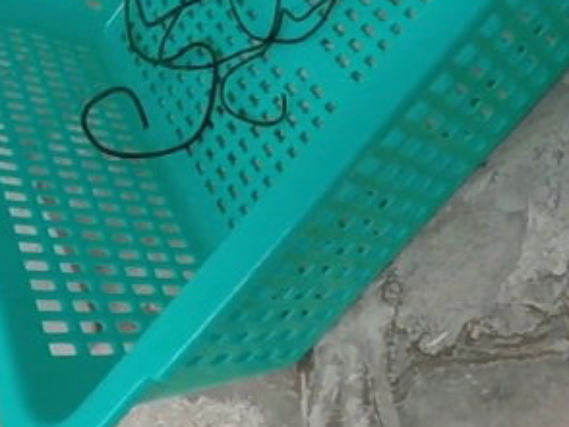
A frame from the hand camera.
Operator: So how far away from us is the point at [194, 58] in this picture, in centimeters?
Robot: 41.5 cm
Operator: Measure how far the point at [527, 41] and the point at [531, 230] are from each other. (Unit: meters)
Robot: 0.069 m
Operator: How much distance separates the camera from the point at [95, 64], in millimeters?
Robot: 457 mm
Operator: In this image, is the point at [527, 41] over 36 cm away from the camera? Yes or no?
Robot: no
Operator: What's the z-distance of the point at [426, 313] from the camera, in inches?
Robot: 10.9 in
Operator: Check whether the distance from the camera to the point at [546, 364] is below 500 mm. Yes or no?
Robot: yes
